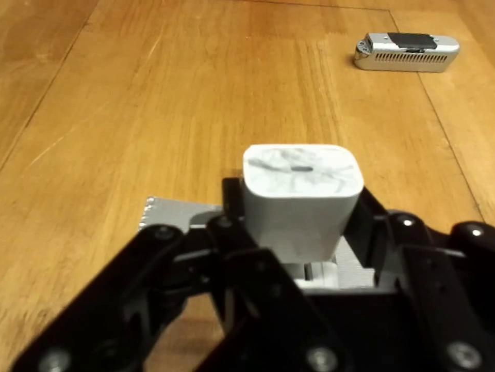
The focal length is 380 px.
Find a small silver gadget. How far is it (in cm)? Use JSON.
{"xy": [395, 50], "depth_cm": 32.3}
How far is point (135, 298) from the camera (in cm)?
8.9
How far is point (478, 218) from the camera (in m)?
0.241
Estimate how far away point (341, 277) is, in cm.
20.8
